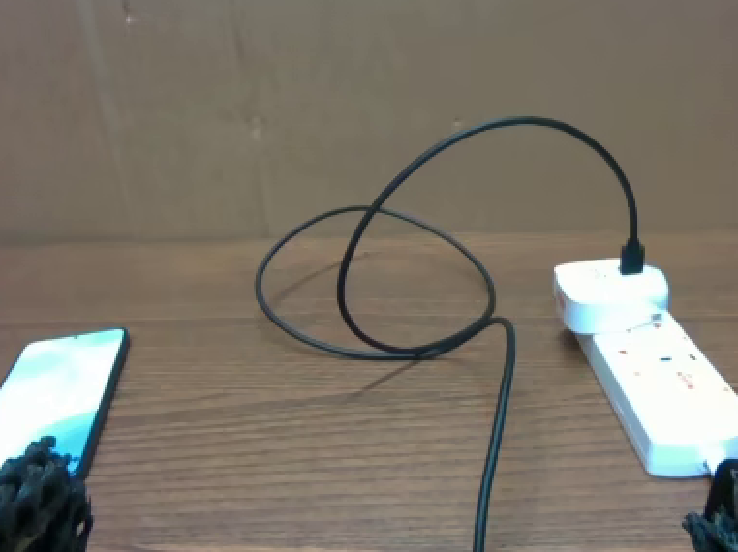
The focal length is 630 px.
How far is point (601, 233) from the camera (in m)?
0.615
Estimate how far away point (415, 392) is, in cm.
40.7
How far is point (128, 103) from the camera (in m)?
0.601
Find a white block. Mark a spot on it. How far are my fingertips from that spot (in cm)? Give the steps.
Where the fingertips would meet: pixel (401, 489), depth ≈ 9.5 cm
White block: pixel (609, 293), depth ≈ 40.4 cm
Ahead = object depth - fingertip depth = 40.4 - 9.5 = 30.9 cm
Right of the fingertips ≈ 13.3 cm
Down from the fingertips ≈ -1.2 cm
Total distance = sqrt(ahead^2 + right^2 + down^2) = sqrt(30.9^2 + 13.3^2 + (-1.2)^2) = 33.7 cm
